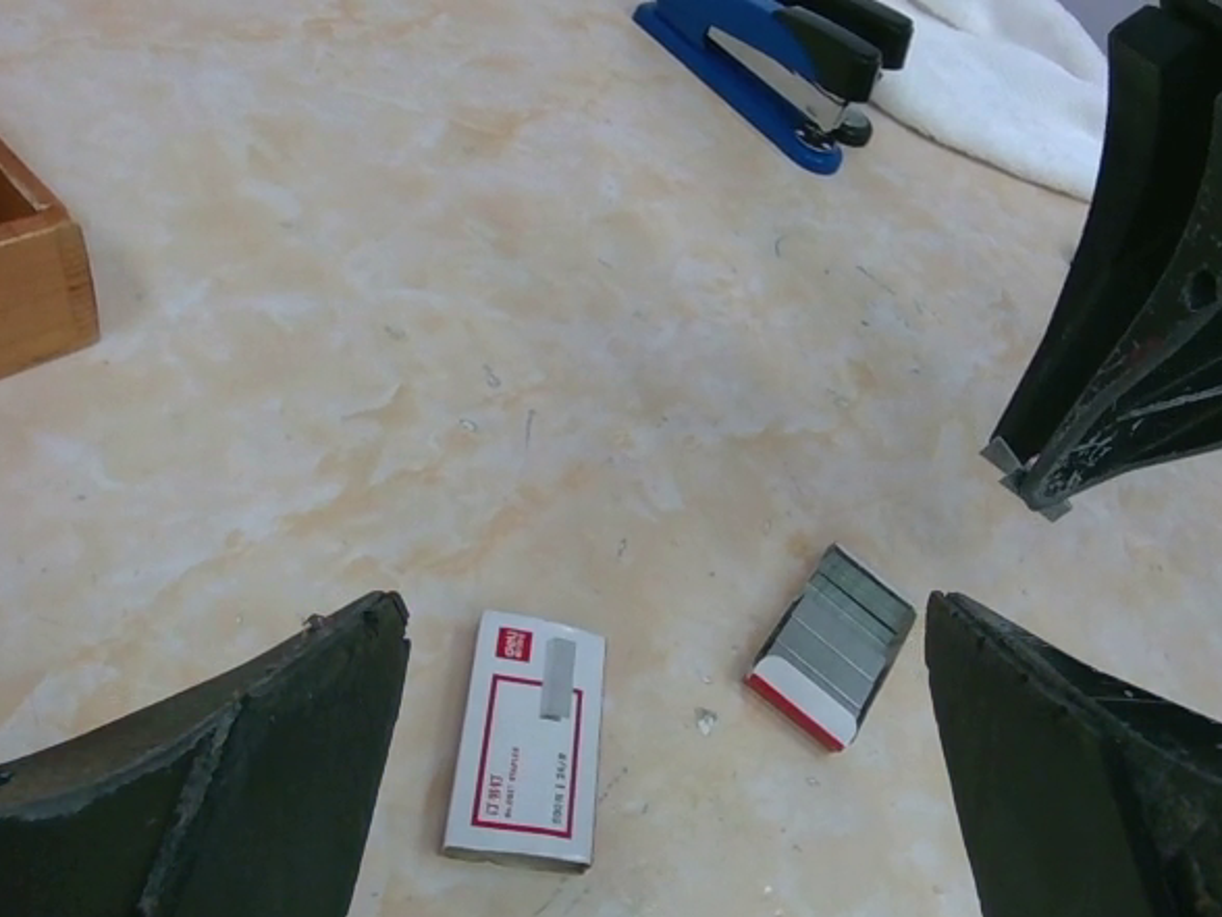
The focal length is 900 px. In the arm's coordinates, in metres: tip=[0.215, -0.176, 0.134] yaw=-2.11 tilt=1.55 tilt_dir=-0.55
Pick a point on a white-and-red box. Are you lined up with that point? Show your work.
White-and-red box: pixel (528, 743)
Spot straight below the gripper: (515, 827)
Gap right in the image ~ 0.001 m
Gap up in the image ~ 0.023 m
Image right, in the arm's axes = (cos(yaw), sin(yaw)) = (cos(-2.11), sin(-2.11)) = (-0.513, -0.858)
Image up, in the arm's axes = (-sin(yaw), cos(yaw)) = (0.858, -0.513)
Move = gap right * image right + gap up * image up = 0.001 * (-0.513, -0.858) + 0.023 * (0.858, -0.513) = (0.019, -0.013) m
New position = tip + move = (0.215, -0.176) + (0.019, -0.013) = (0.234, -0.189) m
Distance to move = sqrt(0.019**2 + (-0.013)**2) = 0.023 m
Lined up (within 0.02 m)? 0.023 >= 0.02, so no
